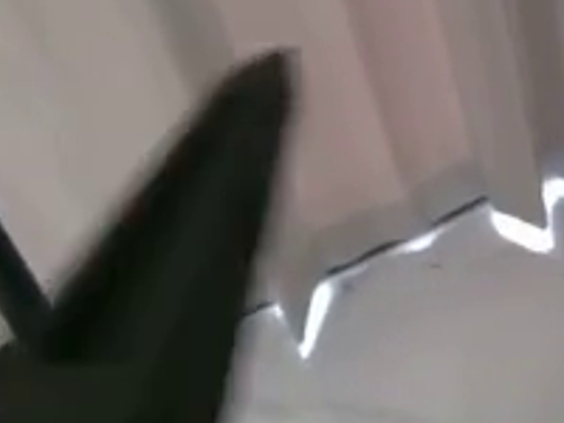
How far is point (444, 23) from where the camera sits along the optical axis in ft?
4.252

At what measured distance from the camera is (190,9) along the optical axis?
3.832ft

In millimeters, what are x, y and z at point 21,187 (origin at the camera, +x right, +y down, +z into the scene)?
(-320, -35, 1280)

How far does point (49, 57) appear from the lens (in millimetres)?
1178

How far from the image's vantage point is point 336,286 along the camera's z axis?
4.948 ft

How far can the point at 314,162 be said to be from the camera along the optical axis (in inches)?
54.48

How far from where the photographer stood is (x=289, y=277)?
4.683 ft

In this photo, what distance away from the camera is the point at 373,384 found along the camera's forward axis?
4.436 ft

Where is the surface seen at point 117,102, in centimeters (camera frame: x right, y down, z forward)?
(-20.0, -14.0, 123.4)

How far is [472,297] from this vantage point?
1.405m

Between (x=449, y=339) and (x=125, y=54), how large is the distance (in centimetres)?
60.6

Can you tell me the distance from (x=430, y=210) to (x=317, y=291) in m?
0.221

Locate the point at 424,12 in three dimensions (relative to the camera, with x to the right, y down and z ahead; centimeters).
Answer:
(20.2, -28.2, 128.3)

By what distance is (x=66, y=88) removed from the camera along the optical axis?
120.8 cm

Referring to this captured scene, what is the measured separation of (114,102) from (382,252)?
1.676 ft
